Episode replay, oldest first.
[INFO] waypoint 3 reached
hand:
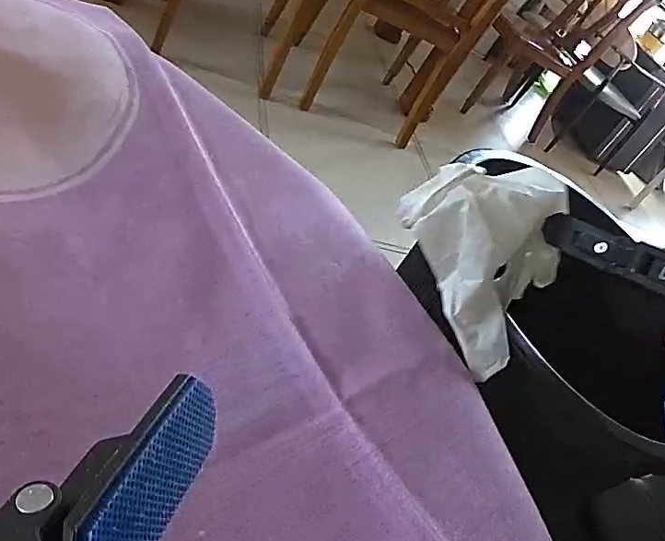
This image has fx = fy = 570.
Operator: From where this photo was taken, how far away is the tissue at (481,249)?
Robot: From the look of it, the tissue at (481,249) is 262 millimeters from the camera.
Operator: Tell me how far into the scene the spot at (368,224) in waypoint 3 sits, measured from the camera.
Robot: From the lens, the spot at (368,224) in waypoint 3 is about 1625 millimeters away.
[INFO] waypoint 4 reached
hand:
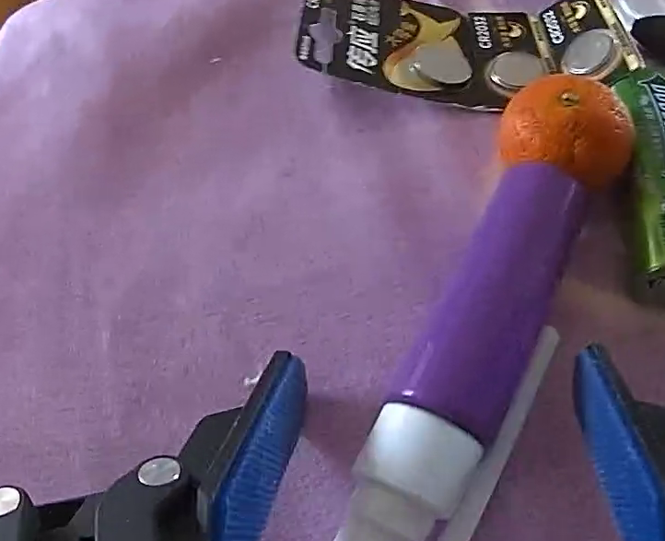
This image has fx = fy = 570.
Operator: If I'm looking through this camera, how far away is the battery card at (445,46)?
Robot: In camera coordinates, the battery card at (445,46) has a depth of 181 millimeters.
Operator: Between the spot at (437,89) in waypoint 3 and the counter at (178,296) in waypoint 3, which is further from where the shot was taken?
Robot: Out of the counter at (178,296) in waypoint 3 and the spot at (437,89) in waypoint 3, the one further from the camera is the spot at (437,89) in waypoint 3.
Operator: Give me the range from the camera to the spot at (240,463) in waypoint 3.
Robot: The camera sees the spot at (240,463) in waypoint 3 at a depth of 180 millimeters.
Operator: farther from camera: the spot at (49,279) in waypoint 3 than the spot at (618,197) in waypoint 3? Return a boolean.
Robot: false
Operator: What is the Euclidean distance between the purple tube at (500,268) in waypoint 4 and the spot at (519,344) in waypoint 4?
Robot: The spot at (519,344) in waypoint 4 lies at a distance from the purple tube at (500,268) in waypoint 4 of about 17 millimeters.
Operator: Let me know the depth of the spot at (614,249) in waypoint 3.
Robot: The distance from the camera to the spot at (614,249) in waypoint 3 is 246 millimeters.
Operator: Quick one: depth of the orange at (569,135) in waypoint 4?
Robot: Seen from the camera, the orange at (569,135) in waypoint 4 lies at a depth of 128 millimeters.
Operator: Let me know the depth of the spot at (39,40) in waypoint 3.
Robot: The camera sees the spot at (39,40) in waypoint 3 at a depth of 257 millimeters.
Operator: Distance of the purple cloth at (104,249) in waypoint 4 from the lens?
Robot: The estimated depth of the purple cloth at (104,249) in waypoint 4 from the camera is 152 millimeters.
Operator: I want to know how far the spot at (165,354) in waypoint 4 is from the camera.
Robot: The spot at (165,354) in waypoint 4 appears at a camera distance of 137 millimeters.
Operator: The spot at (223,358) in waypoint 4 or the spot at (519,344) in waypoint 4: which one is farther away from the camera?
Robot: From the camera's viewpoint, the farther of the spot at (223,358) in waypoint 4 and the spot at (519,344) in waypoint 4 is the spot at (223,358) in waypoint 4.
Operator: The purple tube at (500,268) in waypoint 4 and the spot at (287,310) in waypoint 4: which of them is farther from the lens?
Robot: Of the purple tube at (500,268) in waypoint 4 and the spot at (287,310) in waypoint 4, the more remote from the camera is the spot at (287,310) in waypoint 4.
